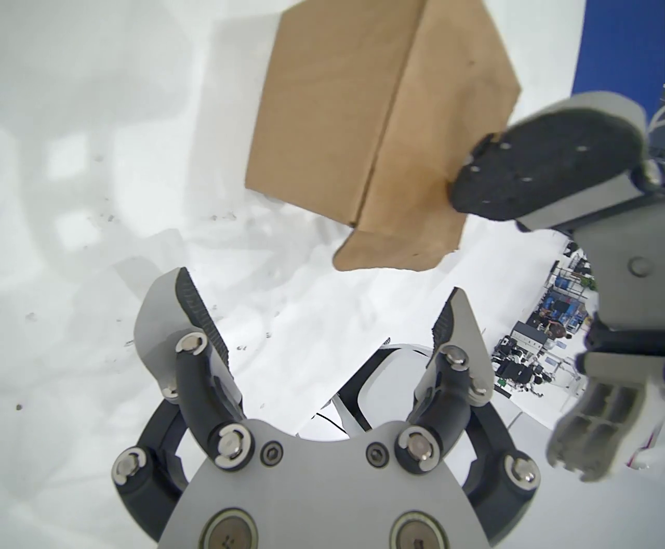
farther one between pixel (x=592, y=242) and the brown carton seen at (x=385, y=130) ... Pixel (x=592, y=242).
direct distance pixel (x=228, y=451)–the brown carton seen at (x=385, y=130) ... 3.6 inches.
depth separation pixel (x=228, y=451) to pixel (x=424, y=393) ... 0.9 inches.
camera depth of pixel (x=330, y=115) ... 3.3 inches.
